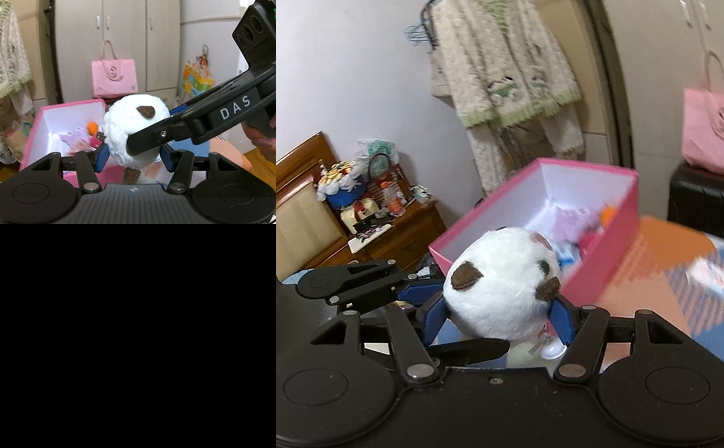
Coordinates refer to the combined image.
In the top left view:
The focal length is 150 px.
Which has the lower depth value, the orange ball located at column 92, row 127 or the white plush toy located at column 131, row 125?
white plush toy
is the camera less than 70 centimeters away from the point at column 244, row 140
nope
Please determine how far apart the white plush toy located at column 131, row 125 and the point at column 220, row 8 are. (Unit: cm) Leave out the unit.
106.6
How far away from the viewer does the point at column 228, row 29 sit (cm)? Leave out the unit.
69.6
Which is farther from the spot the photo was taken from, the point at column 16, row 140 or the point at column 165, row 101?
point at column 165, row 101
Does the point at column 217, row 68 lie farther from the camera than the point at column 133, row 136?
yep
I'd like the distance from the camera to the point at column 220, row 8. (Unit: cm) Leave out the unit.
69.0
